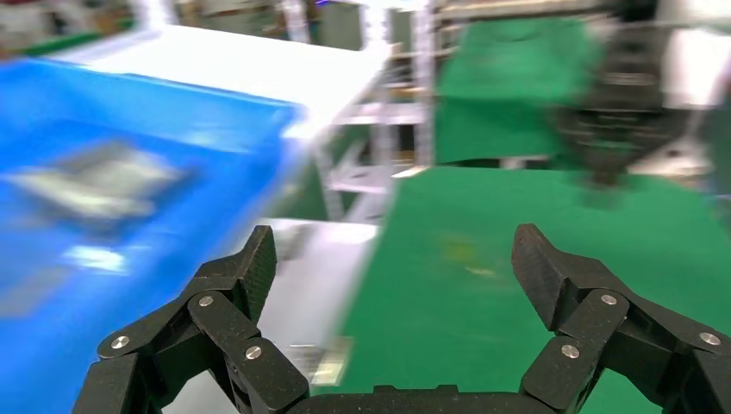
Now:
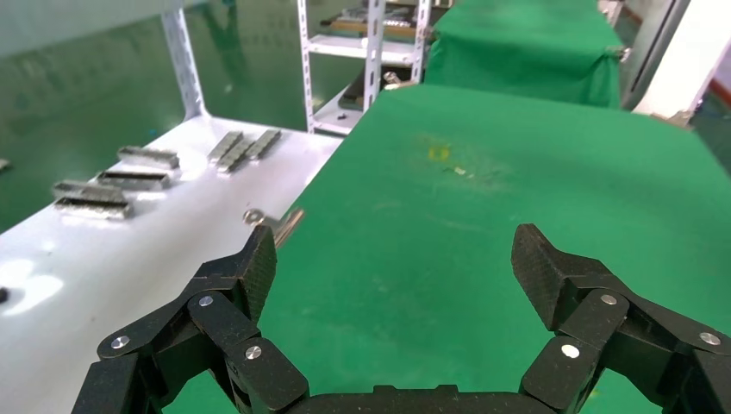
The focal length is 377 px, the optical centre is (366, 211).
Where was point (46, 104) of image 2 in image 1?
hidden
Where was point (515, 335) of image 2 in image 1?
out of view
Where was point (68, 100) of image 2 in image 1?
hidden
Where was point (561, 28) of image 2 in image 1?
[558, 72]
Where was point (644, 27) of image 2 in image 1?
hidden
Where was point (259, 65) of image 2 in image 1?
hidden
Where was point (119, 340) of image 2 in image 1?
on the gripper
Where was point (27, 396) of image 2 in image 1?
out of view
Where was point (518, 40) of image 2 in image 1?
[518, 94]
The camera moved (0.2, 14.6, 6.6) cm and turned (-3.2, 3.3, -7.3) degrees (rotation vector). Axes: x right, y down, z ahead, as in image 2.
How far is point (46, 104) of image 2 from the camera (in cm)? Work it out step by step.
In image 1: hidden, so can't triangulate
Depth by eye ≈ 257.5 cm
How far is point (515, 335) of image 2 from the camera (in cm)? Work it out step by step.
In image 1: out of view, so can't triangulate
Depth by eye ≈ 35.5 cm
